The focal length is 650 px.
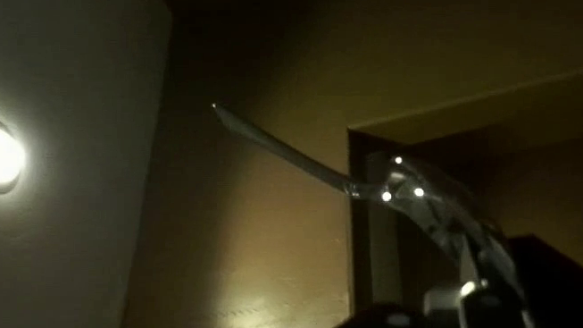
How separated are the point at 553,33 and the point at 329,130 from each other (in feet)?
2.59

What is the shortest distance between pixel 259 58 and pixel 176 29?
477 mm

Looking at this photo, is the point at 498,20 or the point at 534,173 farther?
the point at 534,173

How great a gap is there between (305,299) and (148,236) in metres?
0.70

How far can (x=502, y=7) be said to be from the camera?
6.849 ft

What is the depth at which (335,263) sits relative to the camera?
2.02 metres

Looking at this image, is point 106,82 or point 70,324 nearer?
point 70,324

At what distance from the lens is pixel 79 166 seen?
215.8 centimetres

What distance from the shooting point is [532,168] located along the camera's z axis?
10.692 ft

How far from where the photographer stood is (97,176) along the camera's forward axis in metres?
2.24

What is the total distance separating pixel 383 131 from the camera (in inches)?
86.24

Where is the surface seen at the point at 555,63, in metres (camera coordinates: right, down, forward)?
(0.803, -0.310, 1.915)

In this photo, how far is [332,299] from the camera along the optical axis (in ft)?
6.49

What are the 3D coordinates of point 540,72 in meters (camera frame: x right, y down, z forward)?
(0.759, -0.281, 1.925)

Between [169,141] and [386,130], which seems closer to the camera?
[386,130]

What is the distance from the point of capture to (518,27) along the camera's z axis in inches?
79.92

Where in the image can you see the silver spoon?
[442,215]
